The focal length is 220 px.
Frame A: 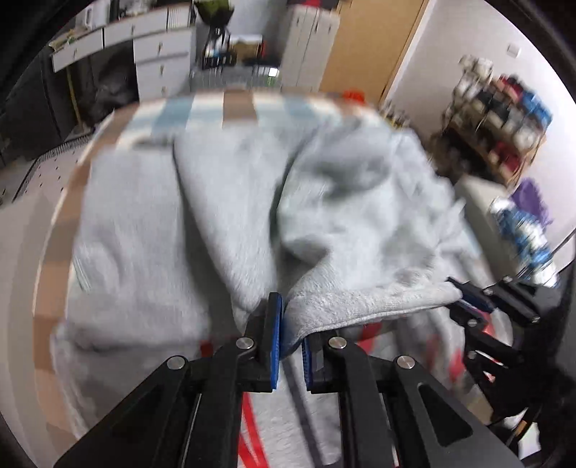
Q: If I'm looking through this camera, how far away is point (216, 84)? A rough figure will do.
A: ~0.79 meters
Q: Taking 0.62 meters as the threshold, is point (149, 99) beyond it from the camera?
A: Yes
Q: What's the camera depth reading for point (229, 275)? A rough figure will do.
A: ~0.15 meters
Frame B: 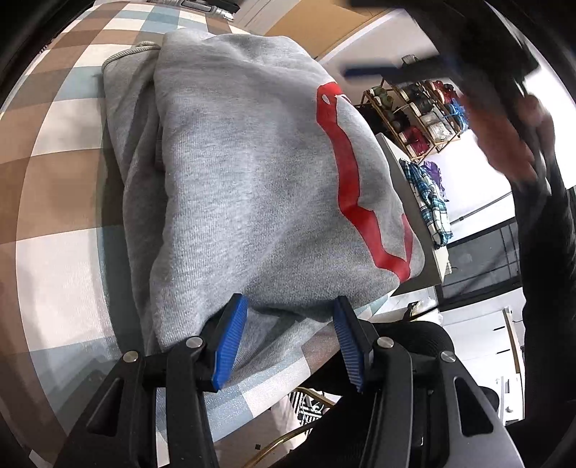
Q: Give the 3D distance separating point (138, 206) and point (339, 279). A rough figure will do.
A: ~0.12 meters
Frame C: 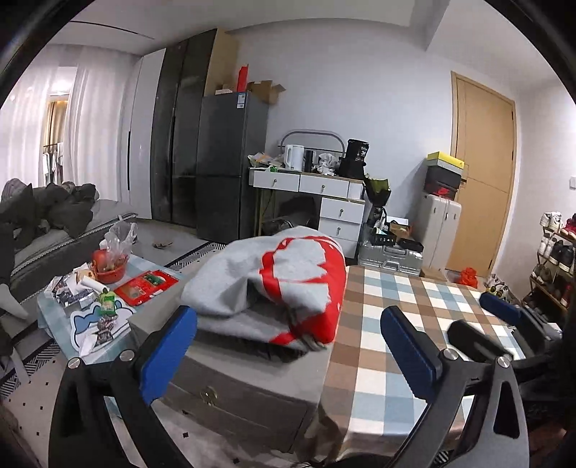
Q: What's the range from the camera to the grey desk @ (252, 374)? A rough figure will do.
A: ~0.26 meters
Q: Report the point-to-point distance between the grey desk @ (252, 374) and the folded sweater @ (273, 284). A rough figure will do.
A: ~0.14 meters
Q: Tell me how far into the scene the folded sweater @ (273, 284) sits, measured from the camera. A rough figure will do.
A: ~0.23 meters
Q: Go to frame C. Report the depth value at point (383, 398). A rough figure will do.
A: ~0.25 meters
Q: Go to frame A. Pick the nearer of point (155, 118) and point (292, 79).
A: Point (155, 118)
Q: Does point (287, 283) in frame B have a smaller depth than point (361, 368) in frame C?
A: Yes
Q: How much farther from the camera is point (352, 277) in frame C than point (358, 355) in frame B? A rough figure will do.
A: 0.53 meters
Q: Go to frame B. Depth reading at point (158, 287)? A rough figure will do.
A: ~0.08 meters
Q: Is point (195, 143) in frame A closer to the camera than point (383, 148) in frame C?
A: Yes
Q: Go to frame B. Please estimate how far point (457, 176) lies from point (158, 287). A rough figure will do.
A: ~1.81 meters
